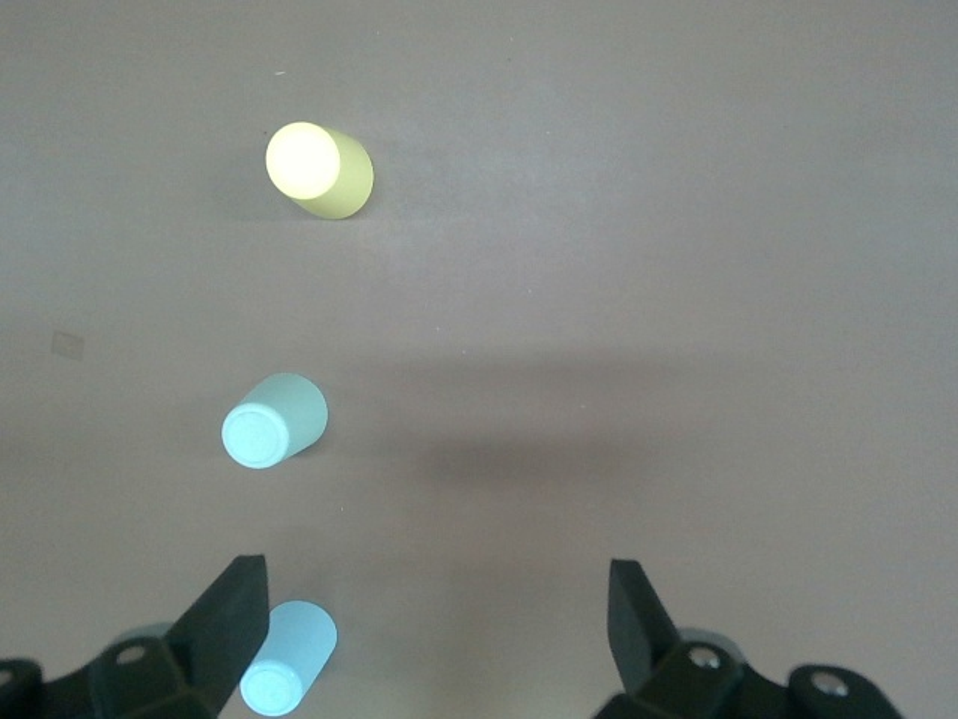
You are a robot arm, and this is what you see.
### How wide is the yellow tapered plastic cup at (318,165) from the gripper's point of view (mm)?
approx. 64 millimetres

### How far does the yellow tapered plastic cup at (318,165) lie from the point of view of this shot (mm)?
approx. 434 millimetres

